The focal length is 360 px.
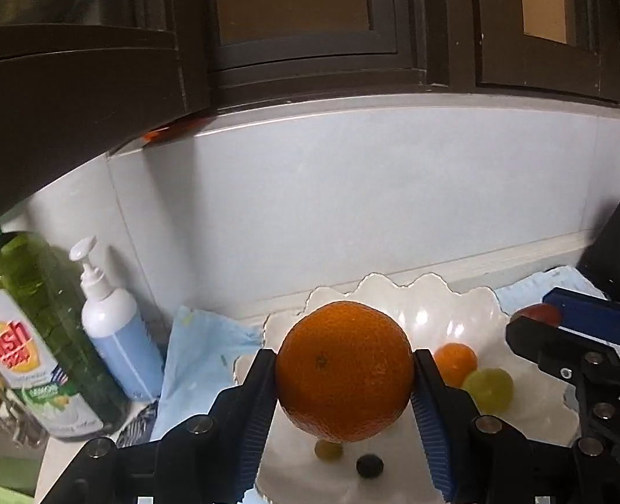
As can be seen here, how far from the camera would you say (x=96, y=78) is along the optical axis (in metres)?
0.14

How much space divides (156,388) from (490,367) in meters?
0.34

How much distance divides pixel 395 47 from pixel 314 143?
22.6 centimetres

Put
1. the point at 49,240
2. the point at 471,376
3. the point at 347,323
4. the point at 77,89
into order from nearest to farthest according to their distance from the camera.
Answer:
the point at 347,323 < the point at 77,89 < the point at 471,376 < the point at 49,240

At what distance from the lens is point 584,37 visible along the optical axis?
0.35m

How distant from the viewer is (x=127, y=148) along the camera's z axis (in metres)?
0.29

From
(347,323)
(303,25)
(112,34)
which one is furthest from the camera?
(303,25)

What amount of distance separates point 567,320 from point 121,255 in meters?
0.37

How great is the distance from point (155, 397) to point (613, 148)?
686 millimetres

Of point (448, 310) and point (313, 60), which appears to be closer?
point (448, 310)

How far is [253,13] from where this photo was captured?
0.37 meters

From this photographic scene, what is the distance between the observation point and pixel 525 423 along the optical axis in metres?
0.23

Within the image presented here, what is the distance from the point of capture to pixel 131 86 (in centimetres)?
18.1

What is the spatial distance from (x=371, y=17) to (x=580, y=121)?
1.006ft

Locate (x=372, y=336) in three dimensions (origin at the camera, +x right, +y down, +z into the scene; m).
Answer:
(0.019, 0.025, 0.102)

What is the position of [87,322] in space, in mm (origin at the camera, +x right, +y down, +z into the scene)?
(-207, 62, 277)

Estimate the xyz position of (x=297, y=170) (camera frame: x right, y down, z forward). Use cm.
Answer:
(-1.2, -7.5, 32.2)

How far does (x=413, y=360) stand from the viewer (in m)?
0.11

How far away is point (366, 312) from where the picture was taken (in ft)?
0.36

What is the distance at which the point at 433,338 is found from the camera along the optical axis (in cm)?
34.6

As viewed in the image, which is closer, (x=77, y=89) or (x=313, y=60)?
(x=77, y=89)

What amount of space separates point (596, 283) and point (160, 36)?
0.58 metres

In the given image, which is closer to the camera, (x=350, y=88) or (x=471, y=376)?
(x=471, y=376)
